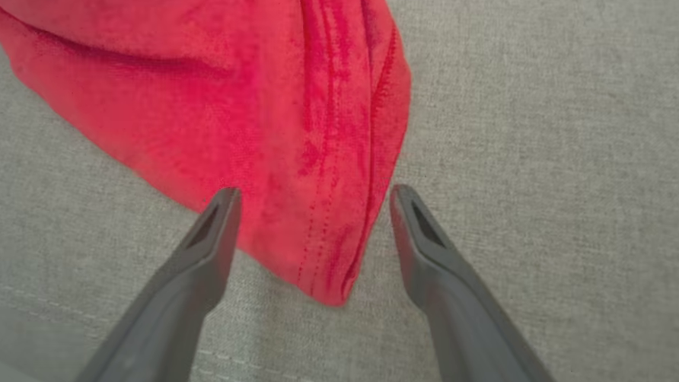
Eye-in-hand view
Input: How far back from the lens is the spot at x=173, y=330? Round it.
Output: 7 centimeters
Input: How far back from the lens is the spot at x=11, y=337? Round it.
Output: 13 centimeters
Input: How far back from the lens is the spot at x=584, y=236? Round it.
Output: 12 centimeters
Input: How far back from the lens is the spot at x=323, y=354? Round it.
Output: 12 centimeters
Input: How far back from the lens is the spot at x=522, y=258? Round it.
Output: 12 centimeters
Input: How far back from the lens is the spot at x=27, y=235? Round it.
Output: 15 centimeters
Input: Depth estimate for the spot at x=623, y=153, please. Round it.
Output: 13 centimeters
